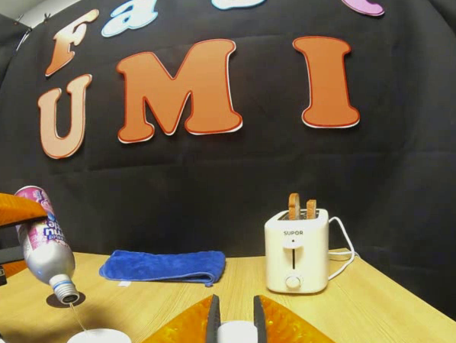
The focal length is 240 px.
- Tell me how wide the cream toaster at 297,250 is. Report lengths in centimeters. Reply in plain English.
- To fit around the cream toaster at 297,250, the fingers should spread 11.8 centimeters.
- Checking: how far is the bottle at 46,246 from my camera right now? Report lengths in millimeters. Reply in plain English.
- The camera sees the bottle at 46,246 at a depth of 215 millimeters.
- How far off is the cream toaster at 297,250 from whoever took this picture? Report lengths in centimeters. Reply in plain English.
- The cream toaster at 297,250 is at a depth of 41.1 centimeters.
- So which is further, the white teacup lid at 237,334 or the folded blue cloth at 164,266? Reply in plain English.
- Measured from the camera, the farther of the white teacup lid at 237,334 and the folded blue cloth at 164,266 is the folded blue cloth.
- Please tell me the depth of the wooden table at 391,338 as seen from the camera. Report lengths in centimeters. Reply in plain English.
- The camera is separated from the wooden table at 391,338 by 21.8 centimeters.
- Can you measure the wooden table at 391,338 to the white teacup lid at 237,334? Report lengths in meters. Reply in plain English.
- In the real scene, the wooden table at 391,338 and the white teacup lid at 237,334 are separated by 0.281 meters, point to point.
